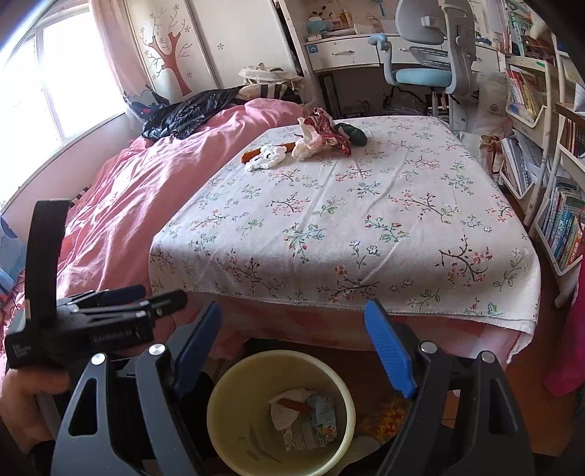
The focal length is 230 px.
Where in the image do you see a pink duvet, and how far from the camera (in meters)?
(139,190), 0.383 meters

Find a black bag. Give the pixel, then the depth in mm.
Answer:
[182, 113], 950 mm

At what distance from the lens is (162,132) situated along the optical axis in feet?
3.300

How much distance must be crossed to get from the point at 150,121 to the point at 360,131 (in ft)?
4.587

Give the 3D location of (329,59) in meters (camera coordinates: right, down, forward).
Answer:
(0.218, -1.085, 0.964)

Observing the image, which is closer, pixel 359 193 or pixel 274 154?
pixel 359 193

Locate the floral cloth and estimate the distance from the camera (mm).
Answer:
(347, 220), 224 mm

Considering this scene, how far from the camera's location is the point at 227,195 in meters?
0.346

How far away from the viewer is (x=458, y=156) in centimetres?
26.6

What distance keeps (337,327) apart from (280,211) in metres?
0.181

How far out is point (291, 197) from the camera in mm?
290

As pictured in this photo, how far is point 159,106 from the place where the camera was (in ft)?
3.715

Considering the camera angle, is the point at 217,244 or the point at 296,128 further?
the point at 296,128

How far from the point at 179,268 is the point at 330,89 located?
177.6 cm

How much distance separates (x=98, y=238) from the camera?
11.95 inches

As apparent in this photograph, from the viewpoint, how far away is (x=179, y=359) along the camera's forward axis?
6.8cm

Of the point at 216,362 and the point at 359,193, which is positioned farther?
the point at 216,362

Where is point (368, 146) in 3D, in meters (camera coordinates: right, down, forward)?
(0.137, -0.180, 0.362)

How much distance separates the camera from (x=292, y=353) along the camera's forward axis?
0.302 meters

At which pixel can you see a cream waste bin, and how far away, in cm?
[219, 431], 23.9 cm

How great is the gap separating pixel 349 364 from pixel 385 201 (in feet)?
1.286
